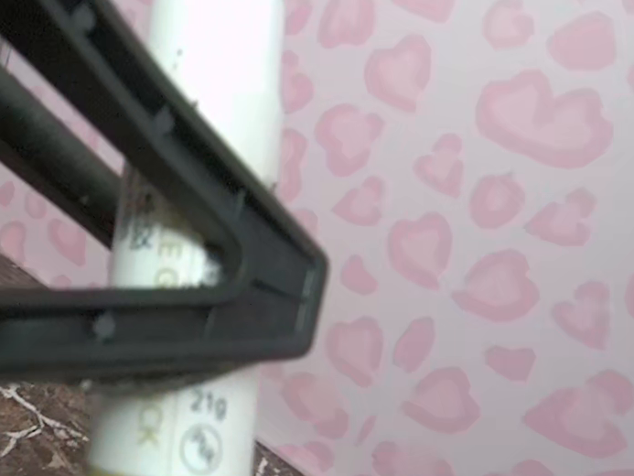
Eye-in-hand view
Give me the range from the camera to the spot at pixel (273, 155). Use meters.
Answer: 0.098
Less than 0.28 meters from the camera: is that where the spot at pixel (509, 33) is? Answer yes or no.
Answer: no
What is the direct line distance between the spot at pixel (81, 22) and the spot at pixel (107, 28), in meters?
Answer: 0.003
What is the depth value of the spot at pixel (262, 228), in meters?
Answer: 0.087
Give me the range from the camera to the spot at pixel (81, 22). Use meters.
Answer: 0.069
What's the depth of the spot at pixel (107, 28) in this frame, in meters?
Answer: 0.072
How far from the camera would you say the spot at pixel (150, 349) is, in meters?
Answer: 0.071
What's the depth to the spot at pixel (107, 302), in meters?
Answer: 0.068
